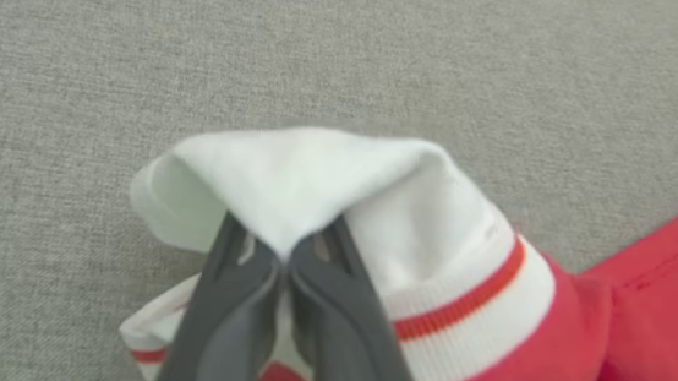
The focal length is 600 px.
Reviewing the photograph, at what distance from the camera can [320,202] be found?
0.093 metres

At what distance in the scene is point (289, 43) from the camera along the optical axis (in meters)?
0.229

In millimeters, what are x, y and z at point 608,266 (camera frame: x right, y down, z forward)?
(91, 25, 219)

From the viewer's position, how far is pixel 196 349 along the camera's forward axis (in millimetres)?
68

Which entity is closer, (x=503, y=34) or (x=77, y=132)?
(x=77, y=132)

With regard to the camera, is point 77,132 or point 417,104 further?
point 417,104

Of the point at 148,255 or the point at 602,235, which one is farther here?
the point at 602,235

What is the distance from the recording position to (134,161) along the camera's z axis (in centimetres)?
17.6

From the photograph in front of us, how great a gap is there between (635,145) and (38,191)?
0.781 ft

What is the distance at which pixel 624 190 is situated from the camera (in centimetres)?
25.0

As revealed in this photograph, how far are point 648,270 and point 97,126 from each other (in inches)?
7.73

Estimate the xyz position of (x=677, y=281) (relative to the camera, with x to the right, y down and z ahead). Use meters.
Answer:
(0.122, 0.032, 0.235)

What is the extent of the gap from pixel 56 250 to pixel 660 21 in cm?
34.6

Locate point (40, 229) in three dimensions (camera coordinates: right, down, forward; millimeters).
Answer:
(-82, 11, 155)

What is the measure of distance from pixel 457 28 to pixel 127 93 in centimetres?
15.5

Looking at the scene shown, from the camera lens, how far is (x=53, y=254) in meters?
0.153

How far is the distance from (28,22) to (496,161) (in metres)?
0.176

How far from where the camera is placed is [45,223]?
157 millimetres

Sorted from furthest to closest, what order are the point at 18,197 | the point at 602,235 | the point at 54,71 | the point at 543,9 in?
the point at 543,9, the point at 602,235, the point at 54,71, the point at 18,197

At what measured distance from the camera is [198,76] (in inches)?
8.01

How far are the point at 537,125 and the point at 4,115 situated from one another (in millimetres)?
200

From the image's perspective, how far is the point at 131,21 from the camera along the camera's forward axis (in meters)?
0.206

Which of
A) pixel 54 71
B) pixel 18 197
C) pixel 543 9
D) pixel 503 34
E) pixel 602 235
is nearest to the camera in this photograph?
pixel 18 197
